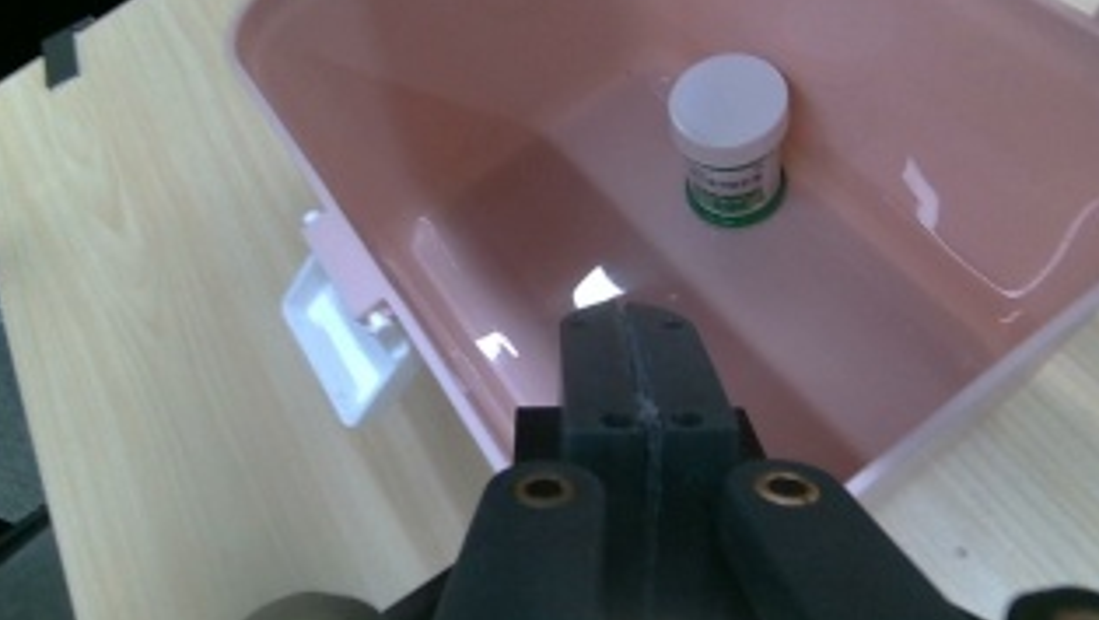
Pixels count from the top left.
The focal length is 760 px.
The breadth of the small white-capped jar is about 0.033 m.
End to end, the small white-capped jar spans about 0.061 m.
